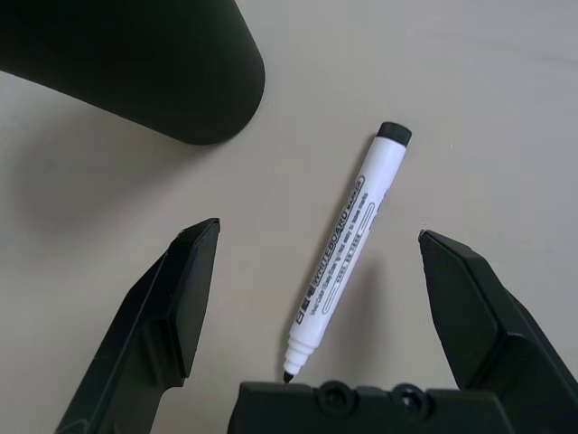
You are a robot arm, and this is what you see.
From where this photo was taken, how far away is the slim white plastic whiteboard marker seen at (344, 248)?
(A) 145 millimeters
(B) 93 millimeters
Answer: (A)
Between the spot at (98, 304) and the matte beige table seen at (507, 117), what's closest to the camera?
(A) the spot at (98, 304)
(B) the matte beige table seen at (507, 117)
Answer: (B)
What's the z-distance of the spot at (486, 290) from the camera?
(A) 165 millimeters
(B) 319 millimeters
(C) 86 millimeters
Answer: (C)
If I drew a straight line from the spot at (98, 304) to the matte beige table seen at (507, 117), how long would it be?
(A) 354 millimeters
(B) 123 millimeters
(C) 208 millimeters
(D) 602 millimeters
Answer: (C)
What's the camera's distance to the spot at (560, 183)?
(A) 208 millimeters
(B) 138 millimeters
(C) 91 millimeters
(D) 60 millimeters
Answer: (B)
